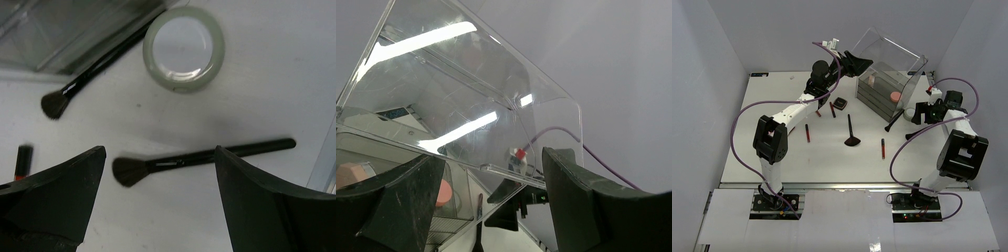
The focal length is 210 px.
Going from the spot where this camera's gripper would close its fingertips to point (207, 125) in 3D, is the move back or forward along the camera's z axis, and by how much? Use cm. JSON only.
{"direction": "forward", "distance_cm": 6.7}

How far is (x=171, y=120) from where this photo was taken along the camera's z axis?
22.1 centimetres

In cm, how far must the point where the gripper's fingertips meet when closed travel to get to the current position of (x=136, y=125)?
8.7

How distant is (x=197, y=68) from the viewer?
0.596 feet

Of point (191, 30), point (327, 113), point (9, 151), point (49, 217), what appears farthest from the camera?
point (9, 151)

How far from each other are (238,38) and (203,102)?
0.227 feet

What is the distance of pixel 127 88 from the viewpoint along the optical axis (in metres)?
0.223

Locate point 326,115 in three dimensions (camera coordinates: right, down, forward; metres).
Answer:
(0.153, -0.014, 0.197)

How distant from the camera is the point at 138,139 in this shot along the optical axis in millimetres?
231

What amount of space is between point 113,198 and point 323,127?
0.240 meters

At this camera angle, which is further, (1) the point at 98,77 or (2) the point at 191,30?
(1) the point at 98,77

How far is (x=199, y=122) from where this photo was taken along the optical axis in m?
0.217

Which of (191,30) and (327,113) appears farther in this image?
(327,113)

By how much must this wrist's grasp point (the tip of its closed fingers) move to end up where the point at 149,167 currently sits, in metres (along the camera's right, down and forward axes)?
(-0.014, 0.025, 0.076)

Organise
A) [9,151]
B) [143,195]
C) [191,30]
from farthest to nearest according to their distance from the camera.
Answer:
[9,151], [143,195], [191,30]

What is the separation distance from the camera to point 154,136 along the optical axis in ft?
0.747

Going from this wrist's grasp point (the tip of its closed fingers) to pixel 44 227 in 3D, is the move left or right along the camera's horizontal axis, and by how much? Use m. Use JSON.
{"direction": "left", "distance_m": 0.041}

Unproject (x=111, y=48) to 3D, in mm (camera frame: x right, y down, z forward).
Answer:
(-60, -85, 217)

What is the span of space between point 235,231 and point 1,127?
0.294m

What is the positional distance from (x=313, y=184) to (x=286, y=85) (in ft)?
0.355

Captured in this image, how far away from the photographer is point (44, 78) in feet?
0.778

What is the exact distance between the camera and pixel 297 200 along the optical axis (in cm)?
5.7

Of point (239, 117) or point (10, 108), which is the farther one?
point (10, 108)

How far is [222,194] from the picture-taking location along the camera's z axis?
13.3cm

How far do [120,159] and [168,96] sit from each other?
0.291ft

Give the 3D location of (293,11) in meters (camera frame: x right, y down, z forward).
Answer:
(0.115, -0.108, 0.186)
